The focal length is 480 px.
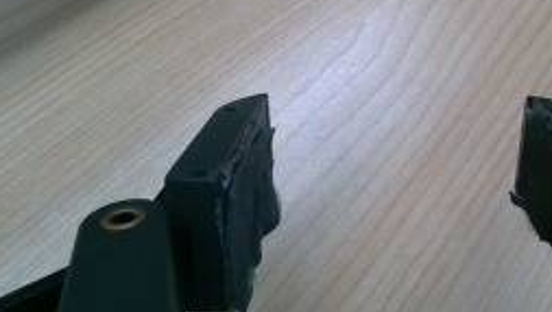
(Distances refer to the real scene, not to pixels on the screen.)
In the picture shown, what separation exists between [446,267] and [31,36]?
0.510 feet

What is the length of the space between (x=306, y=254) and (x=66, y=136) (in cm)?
8.2

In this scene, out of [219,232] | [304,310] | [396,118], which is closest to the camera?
[219,232]

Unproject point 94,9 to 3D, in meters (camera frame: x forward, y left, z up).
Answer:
(0.173, 0.062, 0.051)

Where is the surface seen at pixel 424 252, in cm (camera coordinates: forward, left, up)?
(14.8, -4.7, -3.1)

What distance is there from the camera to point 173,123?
160 millimetres

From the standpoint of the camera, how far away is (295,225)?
149 millimetres

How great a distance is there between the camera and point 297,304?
14.1 centimetres

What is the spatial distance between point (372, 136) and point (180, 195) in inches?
3.92

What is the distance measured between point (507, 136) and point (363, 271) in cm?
7.4

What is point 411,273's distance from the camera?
5.72 inches

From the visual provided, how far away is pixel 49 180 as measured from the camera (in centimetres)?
15.2

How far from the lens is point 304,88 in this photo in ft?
0.545

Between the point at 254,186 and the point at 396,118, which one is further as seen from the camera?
the point at 396,118

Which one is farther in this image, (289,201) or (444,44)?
(444,44)

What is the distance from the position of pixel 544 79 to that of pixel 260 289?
0.133 m

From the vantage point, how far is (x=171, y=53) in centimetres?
16.9

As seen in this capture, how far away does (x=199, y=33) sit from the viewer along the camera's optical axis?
172 mm

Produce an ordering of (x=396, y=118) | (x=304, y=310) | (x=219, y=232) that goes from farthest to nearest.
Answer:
(x=396, y=118) > (x=304, y=310) > (x=219, y=232)

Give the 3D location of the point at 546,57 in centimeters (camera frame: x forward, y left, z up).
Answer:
(17.6, -11.0, 4.0)

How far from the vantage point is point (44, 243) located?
0.477ft

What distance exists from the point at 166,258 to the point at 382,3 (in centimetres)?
14.9

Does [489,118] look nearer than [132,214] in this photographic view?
No
